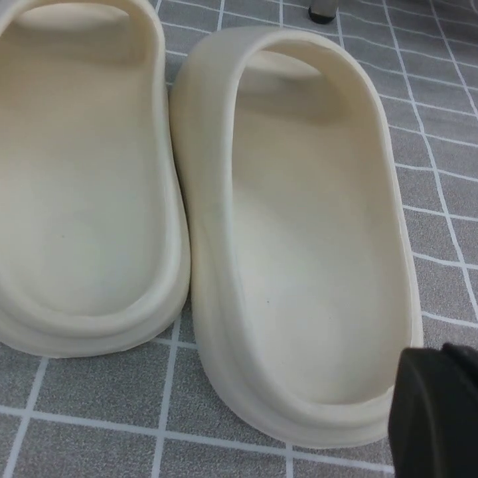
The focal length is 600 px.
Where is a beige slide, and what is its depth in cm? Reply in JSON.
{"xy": [300, 220], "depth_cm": 29.2}
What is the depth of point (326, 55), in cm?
28.1
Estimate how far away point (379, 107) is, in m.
0.281
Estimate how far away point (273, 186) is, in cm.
30.7
